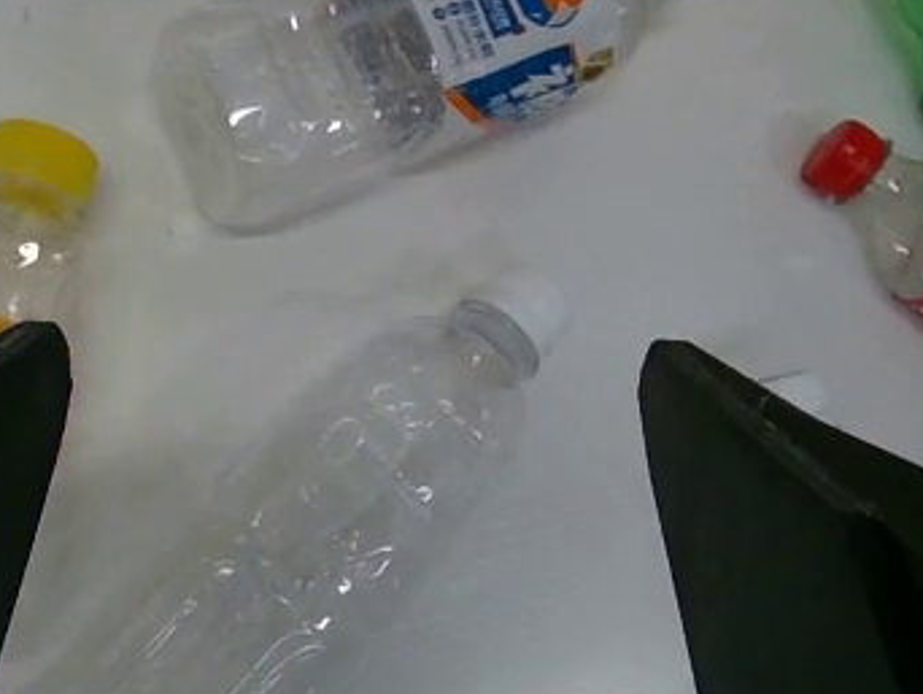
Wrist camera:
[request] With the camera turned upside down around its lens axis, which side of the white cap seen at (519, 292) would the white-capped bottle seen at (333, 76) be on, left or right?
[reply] right
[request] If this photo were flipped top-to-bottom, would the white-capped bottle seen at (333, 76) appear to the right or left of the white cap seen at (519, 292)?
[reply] left
